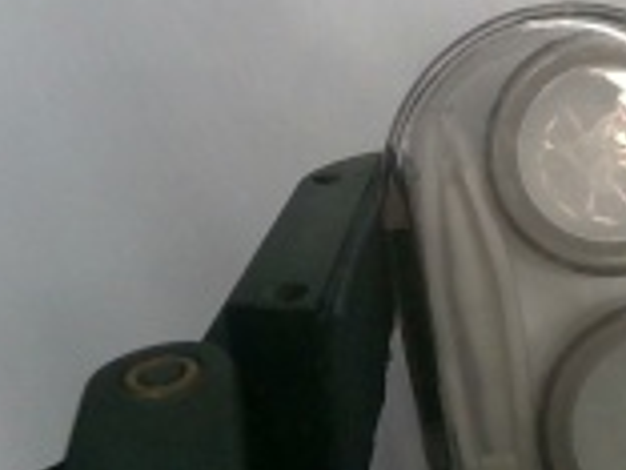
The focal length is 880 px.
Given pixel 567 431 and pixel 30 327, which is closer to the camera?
pixel 567 431

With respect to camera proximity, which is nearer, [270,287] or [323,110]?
[270,287]

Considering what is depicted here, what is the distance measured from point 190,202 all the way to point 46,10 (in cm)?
4.3

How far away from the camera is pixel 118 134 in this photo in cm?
15.1

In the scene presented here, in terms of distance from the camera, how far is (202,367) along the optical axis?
71mm

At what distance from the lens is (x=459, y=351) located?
79 mm

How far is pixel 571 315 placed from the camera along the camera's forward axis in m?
0.08

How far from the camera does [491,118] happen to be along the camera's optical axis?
0.257 feet

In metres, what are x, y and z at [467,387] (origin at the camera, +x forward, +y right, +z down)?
(0.079, 0.014, 0.014)

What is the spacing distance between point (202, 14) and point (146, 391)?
94mm

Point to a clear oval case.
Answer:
[587, 307]

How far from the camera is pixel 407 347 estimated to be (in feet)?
0.29

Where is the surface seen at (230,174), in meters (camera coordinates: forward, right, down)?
(0.144, -0.012, -0.010)

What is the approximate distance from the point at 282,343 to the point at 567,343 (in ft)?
0.08

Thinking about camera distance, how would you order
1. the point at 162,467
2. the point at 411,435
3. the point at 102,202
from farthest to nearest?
the point at 102,202 → the point at 411,435 → the point at 162,467

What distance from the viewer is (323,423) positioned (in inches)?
2.87

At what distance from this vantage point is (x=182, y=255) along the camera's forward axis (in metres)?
0.14

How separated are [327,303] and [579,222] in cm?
2.4
